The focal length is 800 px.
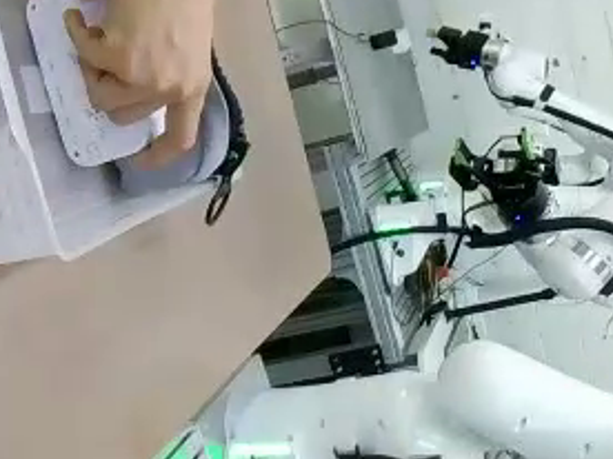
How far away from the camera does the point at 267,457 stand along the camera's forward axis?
985 mm

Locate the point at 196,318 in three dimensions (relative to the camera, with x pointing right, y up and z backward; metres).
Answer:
(-0.101, -0.079, -0.723)

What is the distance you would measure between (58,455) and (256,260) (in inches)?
16.82

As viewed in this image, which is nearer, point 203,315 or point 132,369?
point 132,369

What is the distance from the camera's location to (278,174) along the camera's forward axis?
3.320 feet

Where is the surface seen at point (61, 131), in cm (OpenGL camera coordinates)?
(-17.7, 7.4, -56.5)

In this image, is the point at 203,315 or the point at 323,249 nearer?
the point at 203,315

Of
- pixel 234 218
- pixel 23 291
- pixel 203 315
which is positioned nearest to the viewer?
pixel 23 291

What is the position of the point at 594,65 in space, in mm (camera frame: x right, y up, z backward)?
(1380, 843, -3722)

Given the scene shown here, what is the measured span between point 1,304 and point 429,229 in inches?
66.94

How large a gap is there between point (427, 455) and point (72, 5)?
68.2 cm

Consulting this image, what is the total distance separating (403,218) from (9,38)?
174.2cm

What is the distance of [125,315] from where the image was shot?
607mm

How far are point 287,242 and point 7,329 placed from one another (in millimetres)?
547

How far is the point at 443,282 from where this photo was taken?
8.659 feet

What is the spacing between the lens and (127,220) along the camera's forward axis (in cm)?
49.5

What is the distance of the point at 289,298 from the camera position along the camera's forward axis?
0.964 meters

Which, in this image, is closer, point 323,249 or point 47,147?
point 47,147

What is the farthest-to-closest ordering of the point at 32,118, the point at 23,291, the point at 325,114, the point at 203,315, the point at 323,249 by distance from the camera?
1. the point at 325,114
2. the point at 323,249
3. the point at 203,315
4. the point at 32,118
5. the point at 23,291

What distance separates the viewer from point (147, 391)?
0.611 metres

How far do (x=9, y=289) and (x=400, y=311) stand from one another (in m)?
1.793

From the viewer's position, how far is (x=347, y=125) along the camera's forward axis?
1.978 metres

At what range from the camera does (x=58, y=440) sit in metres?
0.493
